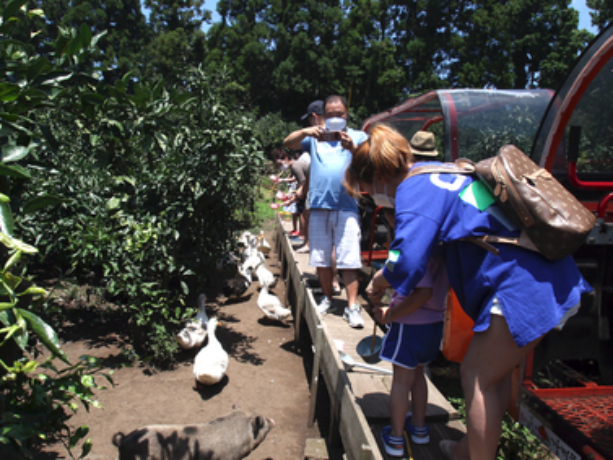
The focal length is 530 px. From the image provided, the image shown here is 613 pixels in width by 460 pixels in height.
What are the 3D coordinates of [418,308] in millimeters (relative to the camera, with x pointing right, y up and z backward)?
(517, -362, -2486)

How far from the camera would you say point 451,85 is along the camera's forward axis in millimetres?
29432

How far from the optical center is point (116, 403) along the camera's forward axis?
416 centimetres

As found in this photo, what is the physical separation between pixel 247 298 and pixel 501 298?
530cm

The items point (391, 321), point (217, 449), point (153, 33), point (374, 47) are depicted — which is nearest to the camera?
point (391, 321)

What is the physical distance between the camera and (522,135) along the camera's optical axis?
505 centimetres

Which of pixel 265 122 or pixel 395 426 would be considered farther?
pixel 265 122

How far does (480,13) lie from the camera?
27860mm

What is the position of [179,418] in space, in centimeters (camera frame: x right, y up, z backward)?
(-98, -145, -404)

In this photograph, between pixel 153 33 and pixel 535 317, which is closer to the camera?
pixel 535 317

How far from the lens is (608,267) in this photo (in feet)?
11.4

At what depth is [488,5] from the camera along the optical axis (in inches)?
1130

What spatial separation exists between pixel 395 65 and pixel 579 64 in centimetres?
2677

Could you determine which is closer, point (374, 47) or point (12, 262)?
point (12, 262)

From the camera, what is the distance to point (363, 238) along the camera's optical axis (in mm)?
7407

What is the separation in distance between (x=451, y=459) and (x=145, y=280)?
3080 mm

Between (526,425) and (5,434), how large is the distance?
2.67 m

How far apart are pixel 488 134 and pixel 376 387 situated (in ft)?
9.04

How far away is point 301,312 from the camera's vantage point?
5431 millimetres

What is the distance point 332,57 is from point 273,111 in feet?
14.1

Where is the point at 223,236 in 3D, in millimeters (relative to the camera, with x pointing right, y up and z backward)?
(-799, -64, -5092)

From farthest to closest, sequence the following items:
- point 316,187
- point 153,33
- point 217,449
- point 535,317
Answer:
point 153,33
point 316,187
point 217,449
point 535,317

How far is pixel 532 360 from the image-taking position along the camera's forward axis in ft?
10.5
